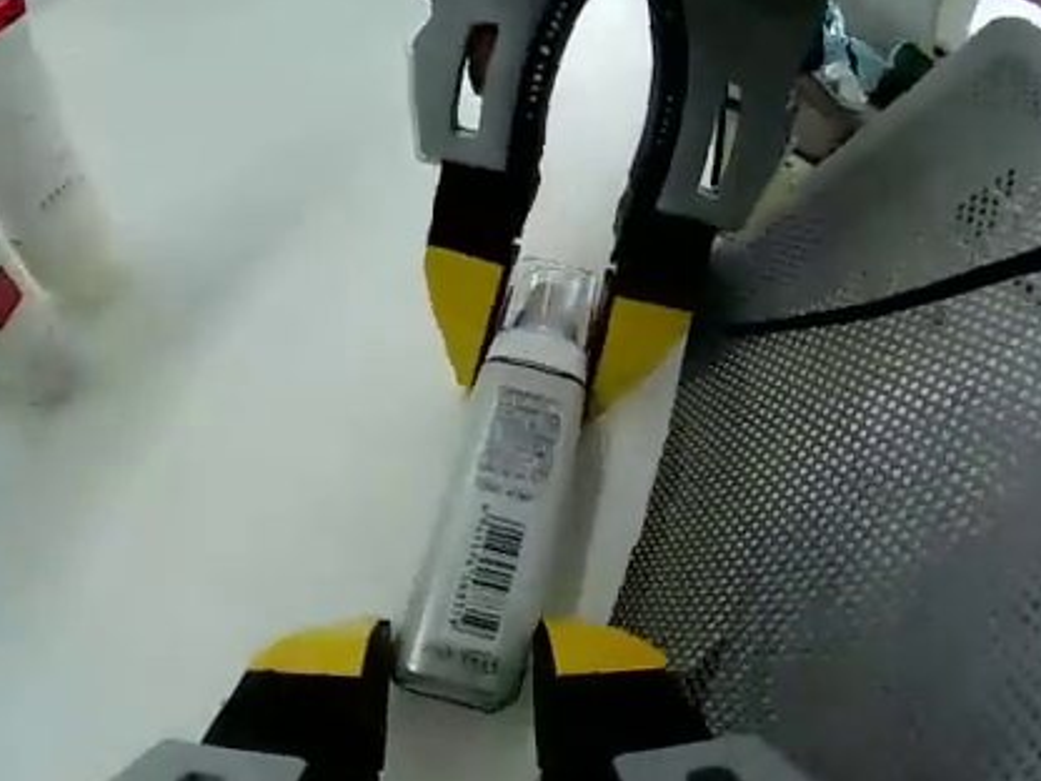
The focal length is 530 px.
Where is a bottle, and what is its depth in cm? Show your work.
Position in the image: (494, 509)
Edges: (457, 467), (568, 499)
Apparent span = √((568 − 457)² + (499 − 467)²) = 116 px
Actual span ≈ 2.7 cm
Depth = focal length × actual span / apparent span = 530 × 2.7 / 116 = 12.3 cm
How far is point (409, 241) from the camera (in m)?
0.198
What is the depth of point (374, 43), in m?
0.317
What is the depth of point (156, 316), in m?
0.177
